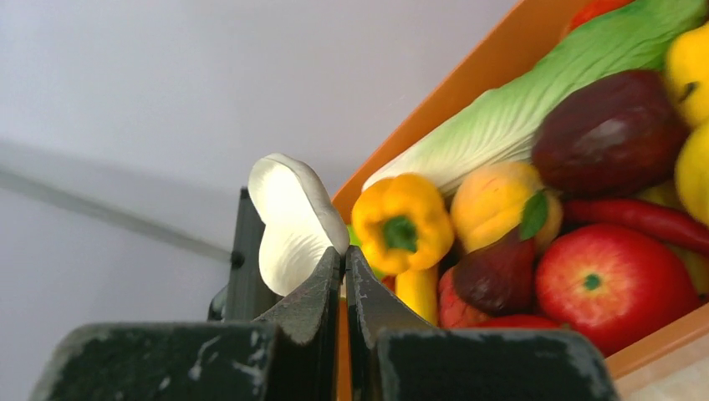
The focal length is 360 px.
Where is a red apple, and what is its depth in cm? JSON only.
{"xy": [614, 281], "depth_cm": 18.7}
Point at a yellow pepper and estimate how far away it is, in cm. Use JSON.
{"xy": [687, 54], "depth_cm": 21.3}
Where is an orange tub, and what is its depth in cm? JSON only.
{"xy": [530, 29], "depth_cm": 32.6}
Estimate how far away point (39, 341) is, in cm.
71.9
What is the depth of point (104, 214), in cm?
88.0
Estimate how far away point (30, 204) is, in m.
0.789
